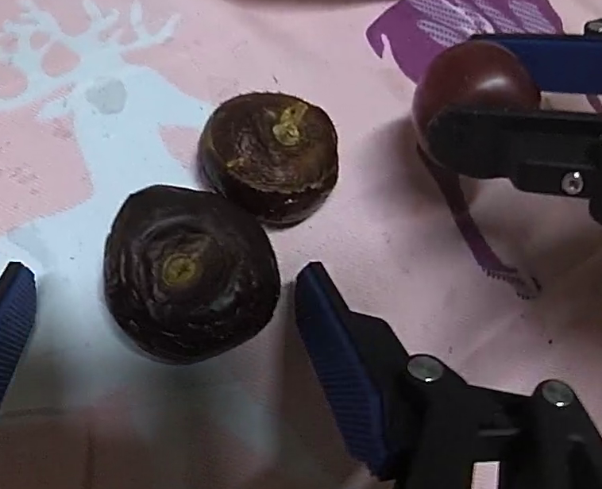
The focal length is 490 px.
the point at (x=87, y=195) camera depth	13.4 centimetres
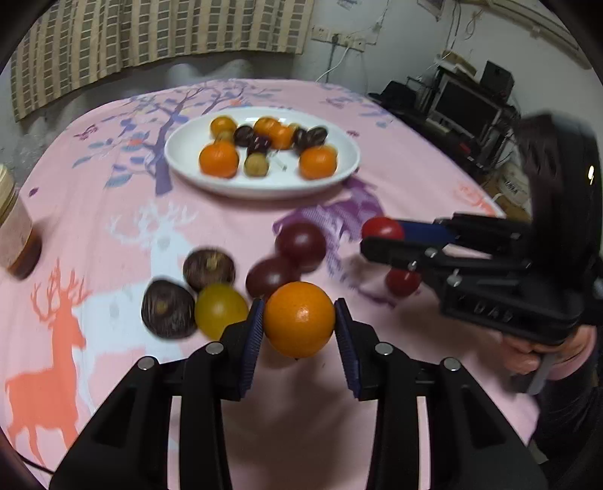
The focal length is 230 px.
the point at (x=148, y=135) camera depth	30.1 centimetres
